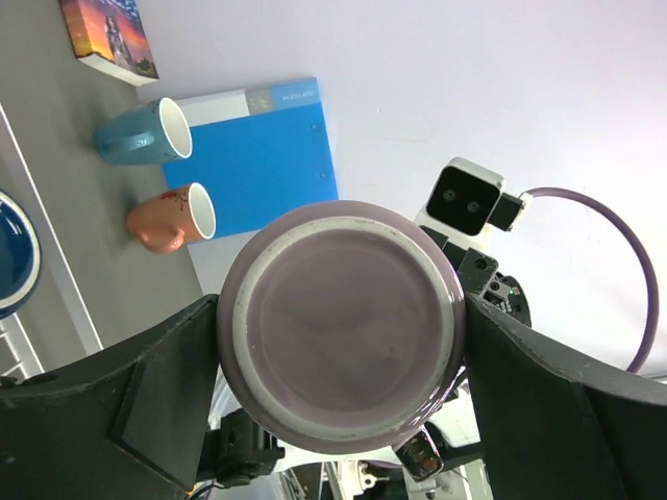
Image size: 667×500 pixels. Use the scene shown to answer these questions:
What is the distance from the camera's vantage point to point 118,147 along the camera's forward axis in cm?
51.8

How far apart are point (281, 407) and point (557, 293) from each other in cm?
81.3

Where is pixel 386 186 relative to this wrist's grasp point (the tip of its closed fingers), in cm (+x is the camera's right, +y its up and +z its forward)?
(8.7, 13.8, 60.9)

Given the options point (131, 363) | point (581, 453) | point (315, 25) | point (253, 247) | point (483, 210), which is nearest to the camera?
point (581, 453)

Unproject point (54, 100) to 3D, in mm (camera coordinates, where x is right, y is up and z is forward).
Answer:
(-335, 177, 475)

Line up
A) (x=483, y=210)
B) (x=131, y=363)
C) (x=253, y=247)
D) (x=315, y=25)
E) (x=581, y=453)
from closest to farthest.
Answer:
(x=581, y=453) < (x=131, y=363) < (x=253, y=247) < (x=483, y=210) < (x=315, y=25)

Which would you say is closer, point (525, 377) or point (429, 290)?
point (525, 377)

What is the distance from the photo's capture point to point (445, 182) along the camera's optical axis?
0.271m

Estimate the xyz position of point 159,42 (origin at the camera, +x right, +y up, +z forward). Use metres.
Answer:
(-0.306, 0.357, 0.689)

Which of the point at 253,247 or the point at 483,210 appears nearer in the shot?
the point at 253,247

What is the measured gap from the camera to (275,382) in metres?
0.127

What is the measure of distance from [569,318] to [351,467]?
0.923 meters

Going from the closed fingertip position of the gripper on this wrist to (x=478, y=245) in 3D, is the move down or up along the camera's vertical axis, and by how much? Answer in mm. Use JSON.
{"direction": "up", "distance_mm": 23}

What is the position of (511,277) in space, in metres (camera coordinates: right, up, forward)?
(0.146, -0.023, 0.343)

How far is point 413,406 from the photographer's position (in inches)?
4.94

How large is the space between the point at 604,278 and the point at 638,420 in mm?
882

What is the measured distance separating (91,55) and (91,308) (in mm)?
337

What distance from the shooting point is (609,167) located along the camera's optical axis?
73.8 cm

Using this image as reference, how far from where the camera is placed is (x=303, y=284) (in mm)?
127

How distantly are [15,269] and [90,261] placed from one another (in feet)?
0.893

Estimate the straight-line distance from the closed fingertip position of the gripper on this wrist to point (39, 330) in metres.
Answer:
0.379

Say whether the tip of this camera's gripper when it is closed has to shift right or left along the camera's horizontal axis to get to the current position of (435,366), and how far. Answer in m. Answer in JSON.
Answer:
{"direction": "right", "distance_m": 0.029}

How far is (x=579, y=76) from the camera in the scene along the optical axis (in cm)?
70.0

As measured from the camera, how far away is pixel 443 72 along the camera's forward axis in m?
0.704

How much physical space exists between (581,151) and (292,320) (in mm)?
784

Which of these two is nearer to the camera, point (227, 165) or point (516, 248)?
point (227, 165)

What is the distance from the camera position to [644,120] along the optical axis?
2.350ft
